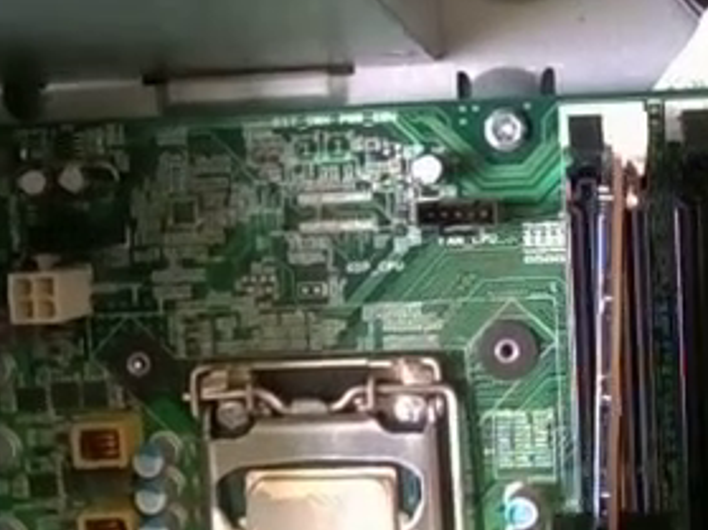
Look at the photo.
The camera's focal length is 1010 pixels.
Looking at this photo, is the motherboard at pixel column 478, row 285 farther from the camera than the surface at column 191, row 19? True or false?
true
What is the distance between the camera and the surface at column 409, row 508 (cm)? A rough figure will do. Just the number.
20
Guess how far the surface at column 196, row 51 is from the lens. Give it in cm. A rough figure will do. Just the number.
18
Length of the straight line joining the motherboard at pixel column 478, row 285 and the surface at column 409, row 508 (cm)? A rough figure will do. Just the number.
5
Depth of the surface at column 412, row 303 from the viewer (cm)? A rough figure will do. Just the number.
20
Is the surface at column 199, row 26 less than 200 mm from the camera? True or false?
true
